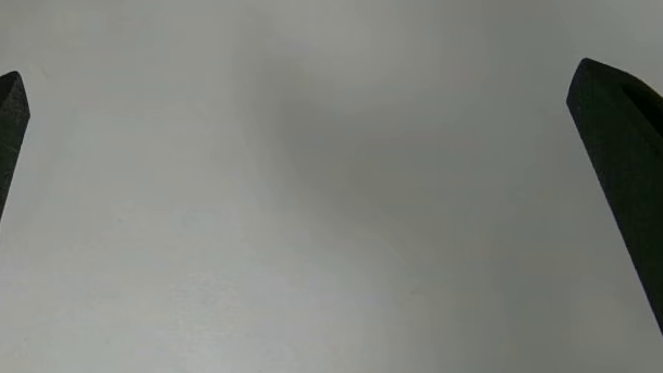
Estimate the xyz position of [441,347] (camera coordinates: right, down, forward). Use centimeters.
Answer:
(3.9, 5.8, 27.3)

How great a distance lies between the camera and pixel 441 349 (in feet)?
0.895

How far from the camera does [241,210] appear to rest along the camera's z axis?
0.275 meters

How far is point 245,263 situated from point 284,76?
0.074m

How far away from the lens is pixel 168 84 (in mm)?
278

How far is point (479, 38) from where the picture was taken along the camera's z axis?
279 millimetres

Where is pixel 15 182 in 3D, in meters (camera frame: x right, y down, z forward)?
(-0.128, -0.001, 0.275)

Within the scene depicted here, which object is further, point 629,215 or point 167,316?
point 167,316

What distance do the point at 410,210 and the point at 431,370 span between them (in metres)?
0.058

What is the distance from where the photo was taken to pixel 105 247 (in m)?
0.274

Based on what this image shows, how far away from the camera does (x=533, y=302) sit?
10.80 inches

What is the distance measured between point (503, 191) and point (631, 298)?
5.8 centimetres

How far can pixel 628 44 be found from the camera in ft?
0.918

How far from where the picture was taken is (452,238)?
27.5 centimetres

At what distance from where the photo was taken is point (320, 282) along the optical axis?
0.274 m

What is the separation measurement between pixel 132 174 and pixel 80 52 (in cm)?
5.6

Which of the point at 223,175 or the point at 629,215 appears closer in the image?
the point at 629,215

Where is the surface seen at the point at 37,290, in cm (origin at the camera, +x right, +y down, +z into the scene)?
(-11.6, 4.1, 27.3)

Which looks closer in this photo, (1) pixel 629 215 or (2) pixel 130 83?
(1) pixel 629 215

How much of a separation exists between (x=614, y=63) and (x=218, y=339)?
0.600 ft

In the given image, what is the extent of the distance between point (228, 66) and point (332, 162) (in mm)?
56
